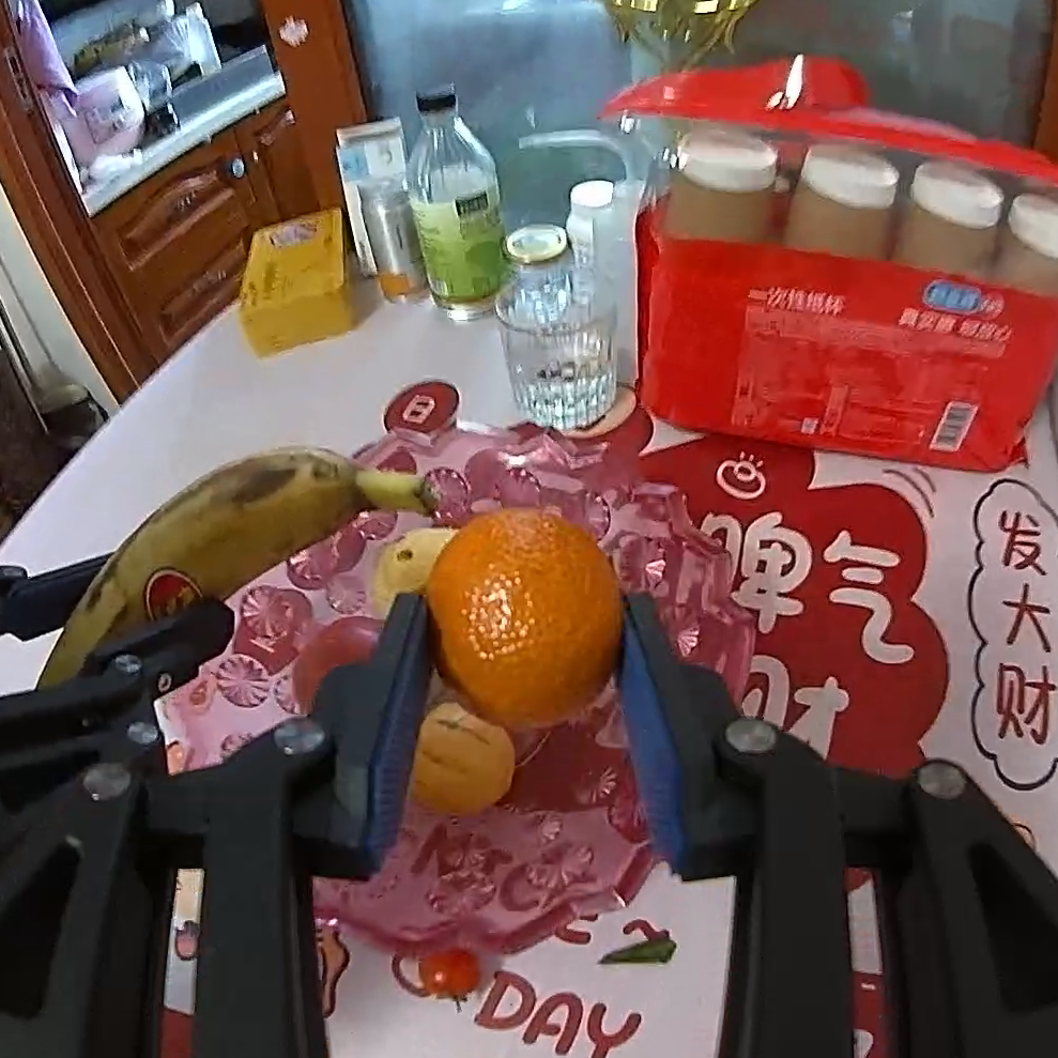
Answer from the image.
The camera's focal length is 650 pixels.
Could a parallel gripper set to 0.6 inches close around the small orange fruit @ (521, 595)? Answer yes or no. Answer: No
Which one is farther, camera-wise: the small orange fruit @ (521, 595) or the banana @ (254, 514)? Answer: Of the small orange fruit @ (521, 595) and the banana @ (254, 514), the camera is farther from the banana.
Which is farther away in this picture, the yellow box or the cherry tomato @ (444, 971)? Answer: Between the yellow box and the cherry tomato @ (444, 971), the greater distance from the camera belongs to the yellow box.
